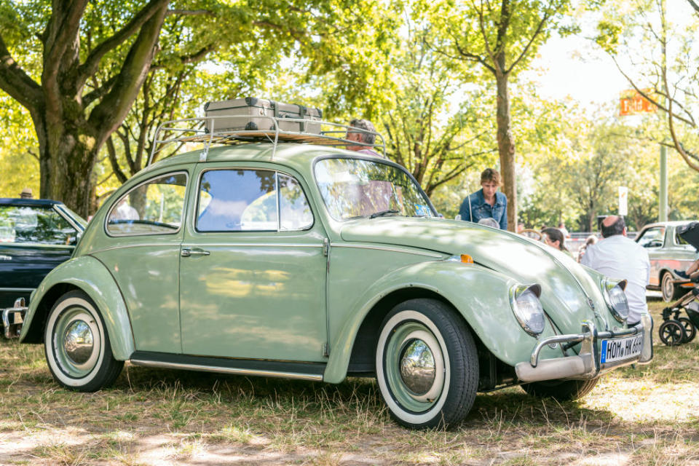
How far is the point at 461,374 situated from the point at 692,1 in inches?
376

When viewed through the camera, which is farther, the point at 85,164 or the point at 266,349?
the point at 85,164

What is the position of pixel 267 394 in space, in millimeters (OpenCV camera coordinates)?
(-646, 1271, 5852)

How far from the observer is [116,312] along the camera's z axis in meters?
5.81

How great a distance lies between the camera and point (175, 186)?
6008 millimetres

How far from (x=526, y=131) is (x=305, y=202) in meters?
23.9

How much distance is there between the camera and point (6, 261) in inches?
342

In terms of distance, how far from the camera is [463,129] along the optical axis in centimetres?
2789

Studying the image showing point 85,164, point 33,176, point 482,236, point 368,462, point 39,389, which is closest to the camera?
point 368,462

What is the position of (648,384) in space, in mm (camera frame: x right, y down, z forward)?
(2485, 1262, 6172)

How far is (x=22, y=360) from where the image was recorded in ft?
24.5

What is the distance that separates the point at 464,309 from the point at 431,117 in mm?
24726

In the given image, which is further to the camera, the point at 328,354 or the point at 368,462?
the point at 328,354

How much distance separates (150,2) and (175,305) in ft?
30.1

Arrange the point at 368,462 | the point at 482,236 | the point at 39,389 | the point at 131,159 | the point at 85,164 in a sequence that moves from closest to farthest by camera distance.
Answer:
the point at 368,462 → the point at 482,236 → the point at 39,389 → the point at 85,164 → the point at 131,159

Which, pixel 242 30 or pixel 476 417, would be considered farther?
pixel 242 30

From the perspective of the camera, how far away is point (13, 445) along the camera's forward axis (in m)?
4.23

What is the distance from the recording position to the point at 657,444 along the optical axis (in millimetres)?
4195

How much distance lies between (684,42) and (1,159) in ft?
100

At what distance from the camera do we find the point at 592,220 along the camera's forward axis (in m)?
56.3

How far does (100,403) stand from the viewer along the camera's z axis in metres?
5.54

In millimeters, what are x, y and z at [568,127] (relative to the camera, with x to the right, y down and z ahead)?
(8694, -4209, 29500)

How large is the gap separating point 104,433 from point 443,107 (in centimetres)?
2528
